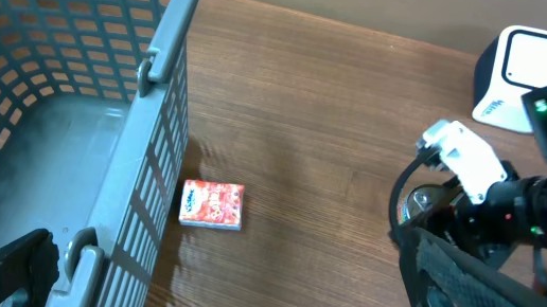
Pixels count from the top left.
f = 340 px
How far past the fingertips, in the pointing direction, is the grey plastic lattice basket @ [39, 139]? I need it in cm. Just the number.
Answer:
32.9
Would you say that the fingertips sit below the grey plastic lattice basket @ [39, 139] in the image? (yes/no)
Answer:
yes
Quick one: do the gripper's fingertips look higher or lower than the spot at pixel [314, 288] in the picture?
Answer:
higher
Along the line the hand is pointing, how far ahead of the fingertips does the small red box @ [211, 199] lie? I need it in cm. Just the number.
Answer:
25.9
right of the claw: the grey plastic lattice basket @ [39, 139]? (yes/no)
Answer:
no
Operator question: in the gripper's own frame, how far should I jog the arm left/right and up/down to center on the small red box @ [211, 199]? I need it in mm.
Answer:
21 to the left and 188 down
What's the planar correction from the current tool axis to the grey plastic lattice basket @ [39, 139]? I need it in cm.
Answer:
25.3 to the left and 14.4 down
